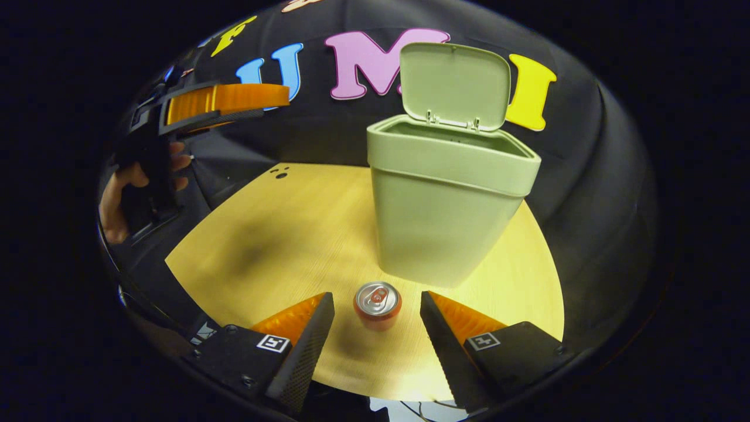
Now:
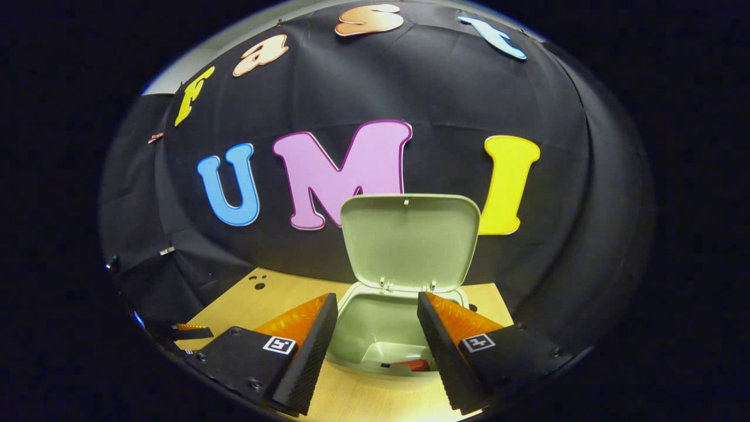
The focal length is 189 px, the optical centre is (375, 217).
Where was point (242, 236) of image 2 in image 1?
[273, 122]
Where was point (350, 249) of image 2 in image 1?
[403, 83]
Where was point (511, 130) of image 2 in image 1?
[530, 55]
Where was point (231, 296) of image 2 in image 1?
[249, 192]
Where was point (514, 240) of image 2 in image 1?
[538, 143]
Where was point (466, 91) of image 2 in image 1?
out of view
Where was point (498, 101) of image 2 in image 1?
out of view
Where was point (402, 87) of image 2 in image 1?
out of view
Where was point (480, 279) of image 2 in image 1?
hidden
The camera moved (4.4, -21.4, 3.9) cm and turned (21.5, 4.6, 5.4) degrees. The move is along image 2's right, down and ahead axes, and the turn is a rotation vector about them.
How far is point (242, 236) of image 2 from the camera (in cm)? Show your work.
Same point in image 1: (273, 122)
Lens distortion: too large to triangulate
Depth ≈ 60.3 cm
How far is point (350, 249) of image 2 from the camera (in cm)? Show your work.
Same point in image 1: (403, 83)
Lens distortion: too large to triangulate
Depth ≈ 28.7 cm
